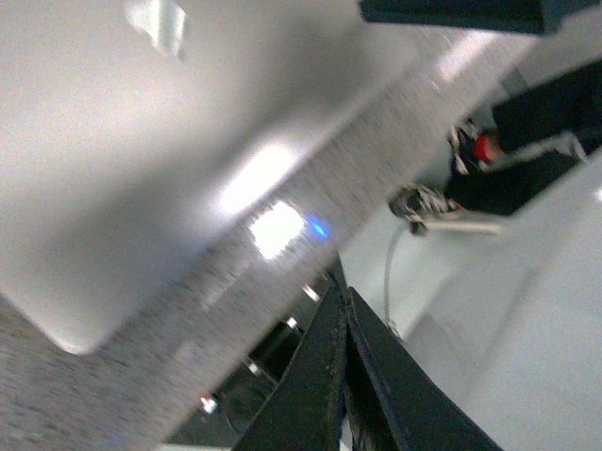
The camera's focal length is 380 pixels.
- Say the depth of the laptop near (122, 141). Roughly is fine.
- 21 cm
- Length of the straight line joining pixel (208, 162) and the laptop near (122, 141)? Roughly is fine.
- 5 cm
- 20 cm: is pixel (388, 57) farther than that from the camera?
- yep
